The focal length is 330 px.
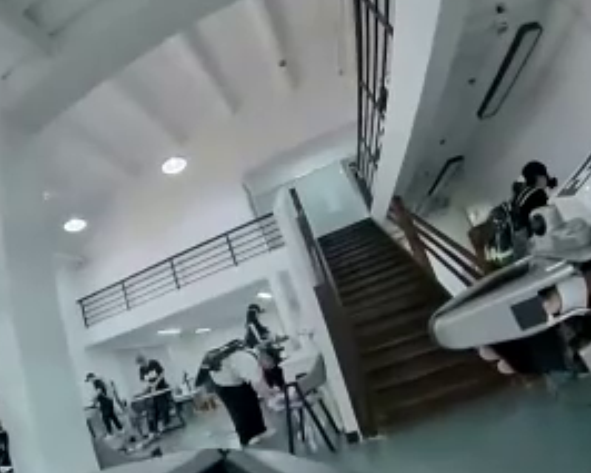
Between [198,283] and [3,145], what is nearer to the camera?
[3,145]

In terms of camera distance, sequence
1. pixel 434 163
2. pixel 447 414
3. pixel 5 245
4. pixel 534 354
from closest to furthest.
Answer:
pixel 534 354 < pixel 5 245 < pixel 447 414 < pixel 434 163

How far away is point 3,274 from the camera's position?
3.084 ft

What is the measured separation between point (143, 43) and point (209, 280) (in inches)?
220.22

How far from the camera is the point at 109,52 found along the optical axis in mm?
1261

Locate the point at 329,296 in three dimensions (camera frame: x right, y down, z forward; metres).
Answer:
(0.282, 0.474, 2.664)

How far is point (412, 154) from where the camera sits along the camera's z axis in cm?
356.9

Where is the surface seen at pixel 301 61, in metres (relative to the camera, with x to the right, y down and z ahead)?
(0.193, -3.482, 6.443)

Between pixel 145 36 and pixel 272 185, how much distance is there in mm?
5843

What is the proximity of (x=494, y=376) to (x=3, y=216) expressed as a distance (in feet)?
11.144

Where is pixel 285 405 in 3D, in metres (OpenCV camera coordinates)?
(-0.045, 1.307, 2.399)

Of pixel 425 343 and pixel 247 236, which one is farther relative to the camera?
pixel 247 236

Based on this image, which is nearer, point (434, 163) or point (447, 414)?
point (447, 414)

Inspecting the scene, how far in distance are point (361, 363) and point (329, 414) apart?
0.640 m

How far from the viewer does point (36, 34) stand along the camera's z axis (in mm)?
1107

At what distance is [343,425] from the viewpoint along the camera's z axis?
7.987ft

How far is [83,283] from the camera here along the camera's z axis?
22.335ft

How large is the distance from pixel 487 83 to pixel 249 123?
5162mm

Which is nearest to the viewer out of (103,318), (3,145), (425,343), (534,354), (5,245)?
(534,354)

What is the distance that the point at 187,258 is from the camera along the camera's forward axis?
6.649 metres

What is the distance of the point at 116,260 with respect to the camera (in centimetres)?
682.2

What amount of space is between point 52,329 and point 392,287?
12.839 feet

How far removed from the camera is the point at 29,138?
4.328 feet
